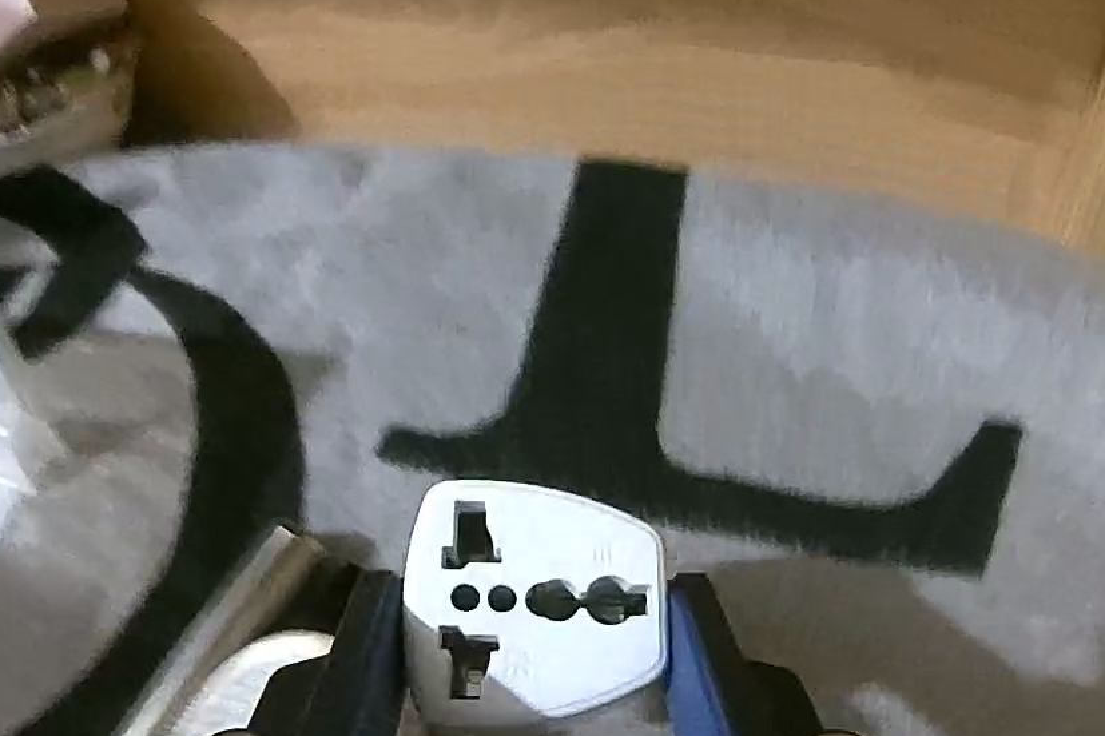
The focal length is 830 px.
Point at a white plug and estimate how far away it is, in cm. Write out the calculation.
Position in the image: (531, 595)
Endpoints: (404, 603), (664, 603)
Size in pixels = 664 - 404 = 260 px
True size: about 3.7 cm
Distance from the camera = focal length * true size / size in pixels = 830 * 3.7 / 260 = 11.8 cm
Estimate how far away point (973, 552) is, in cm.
18.3
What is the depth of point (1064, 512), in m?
0.19
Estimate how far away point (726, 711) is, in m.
0.09
